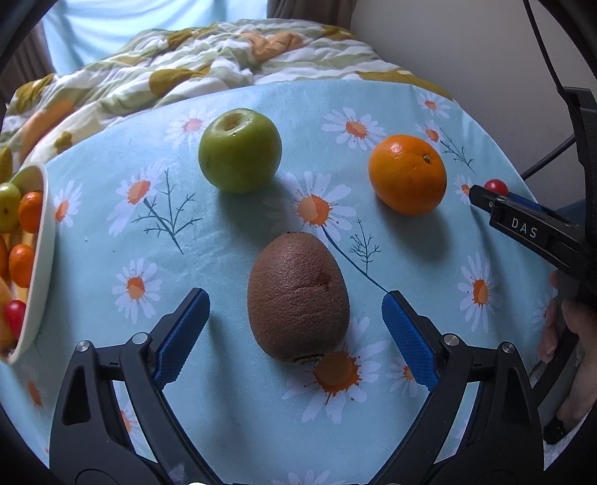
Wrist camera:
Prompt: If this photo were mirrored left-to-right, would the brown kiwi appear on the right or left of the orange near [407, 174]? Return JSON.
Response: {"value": "right"}

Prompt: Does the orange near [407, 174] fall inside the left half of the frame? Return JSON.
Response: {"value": "no"}

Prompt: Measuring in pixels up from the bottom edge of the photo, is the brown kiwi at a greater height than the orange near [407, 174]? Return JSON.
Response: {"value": "no"}

